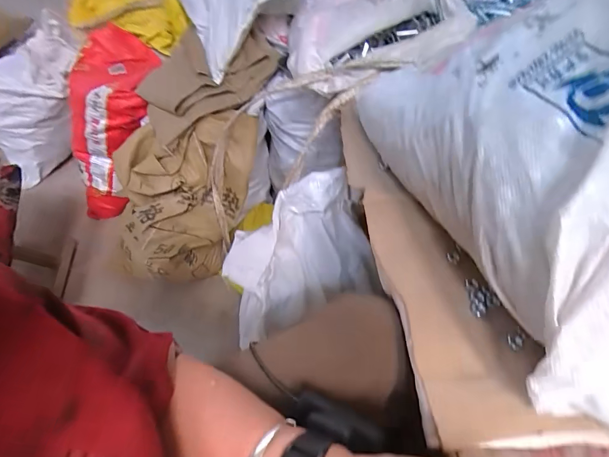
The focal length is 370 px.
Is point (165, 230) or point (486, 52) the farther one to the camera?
point (165, 230)

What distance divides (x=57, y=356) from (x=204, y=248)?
0.743 m

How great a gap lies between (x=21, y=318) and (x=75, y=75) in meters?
0.983

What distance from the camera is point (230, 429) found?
0.272m

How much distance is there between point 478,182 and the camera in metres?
0.311

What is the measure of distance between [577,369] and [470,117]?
0.709ft

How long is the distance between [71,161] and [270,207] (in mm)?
737

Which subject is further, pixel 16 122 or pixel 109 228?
pixel 109 228

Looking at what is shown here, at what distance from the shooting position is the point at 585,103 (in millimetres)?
283

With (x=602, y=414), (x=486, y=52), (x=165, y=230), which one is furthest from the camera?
(x=165, y=230)

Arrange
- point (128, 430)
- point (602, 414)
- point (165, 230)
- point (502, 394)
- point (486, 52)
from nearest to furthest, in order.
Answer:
point (128, 430) < point (602, 414) < point (502, 394) < point (486, 52) < point (165, 230)

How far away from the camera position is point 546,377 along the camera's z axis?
0.878 ft

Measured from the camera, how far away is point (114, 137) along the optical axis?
974 mm

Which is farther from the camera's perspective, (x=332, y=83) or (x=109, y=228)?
(x=109, y=228)

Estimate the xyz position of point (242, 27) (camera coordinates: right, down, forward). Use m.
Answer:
(-0.149, -0.484, 0.881)

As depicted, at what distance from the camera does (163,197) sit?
923mm

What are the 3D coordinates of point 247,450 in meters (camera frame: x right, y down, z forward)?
(-0.041, 0.160, 0.264)

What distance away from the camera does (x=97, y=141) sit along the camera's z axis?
0.974 meters

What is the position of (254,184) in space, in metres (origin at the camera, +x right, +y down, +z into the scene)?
(-0.144, -0.126, 1.060)

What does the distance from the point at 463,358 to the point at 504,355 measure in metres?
0.038

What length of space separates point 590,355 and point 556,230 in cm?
8.7

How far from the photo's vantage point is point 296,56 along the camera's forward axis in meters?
0.796

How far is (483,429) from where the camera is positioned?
288 millimetres
